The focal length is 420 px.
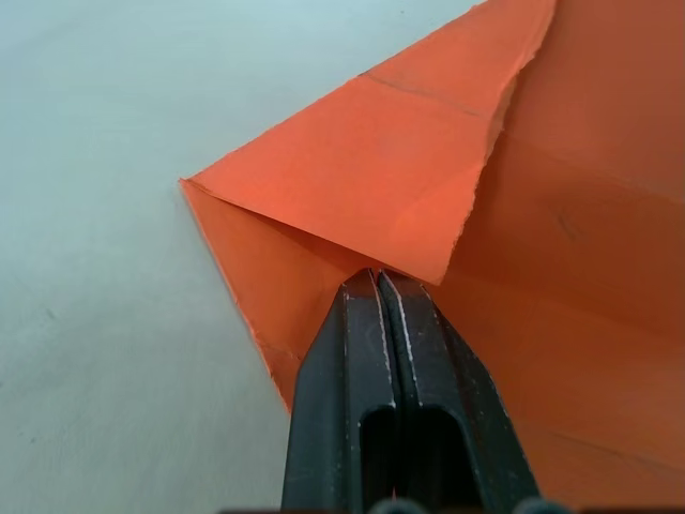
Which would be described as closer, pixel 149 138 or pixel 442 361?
pixel 442 361

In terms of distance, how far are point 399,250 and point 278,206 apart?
0.101ft

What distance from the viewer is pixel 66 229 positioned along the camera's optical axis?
0.096m

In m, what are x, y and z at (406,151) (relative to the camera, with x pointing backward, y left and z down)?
(-0.109, -0.016, -0.027)

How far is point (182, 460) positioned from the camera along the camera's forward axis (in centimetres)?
8.6

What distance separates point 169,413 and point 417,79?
0.337ft

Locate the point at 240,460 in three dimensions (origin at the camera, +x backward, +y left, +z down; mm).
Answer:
(-88, 21, 43)

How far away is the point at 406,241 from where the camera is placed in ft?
0.327

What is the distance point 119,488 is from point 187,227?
0.057m

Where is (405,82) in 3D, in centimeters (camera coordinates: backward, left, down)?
(-11.4, -1.7, -4.7)

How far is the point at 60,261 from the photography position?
0.094 metres

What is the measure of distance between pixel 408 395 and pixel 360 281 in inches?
1.09

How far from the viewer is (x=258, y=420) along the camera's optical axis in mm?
91

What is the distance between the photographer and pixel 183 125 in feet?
0.383

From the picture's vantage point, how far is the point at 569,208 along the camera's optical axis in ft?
0.357

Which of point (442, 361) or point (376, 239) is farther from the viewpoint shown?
point (376, 239)

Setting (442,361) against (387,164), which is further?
(387,164)

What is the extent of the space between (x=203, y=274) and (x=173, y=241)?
0.012 metres

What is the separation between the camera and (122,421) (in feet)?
0.283

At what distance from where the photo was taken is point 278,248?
100mm
